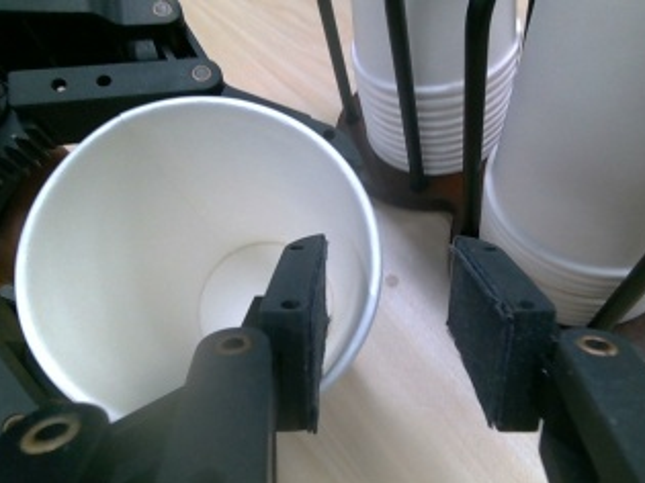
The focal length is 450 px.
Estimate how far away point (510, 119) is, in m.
0.137
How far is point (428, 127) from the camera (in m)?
0.196
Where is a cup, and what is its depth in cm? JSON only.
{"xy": [203, 181], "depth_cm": 12.4}
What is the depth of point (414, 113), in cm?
18.2
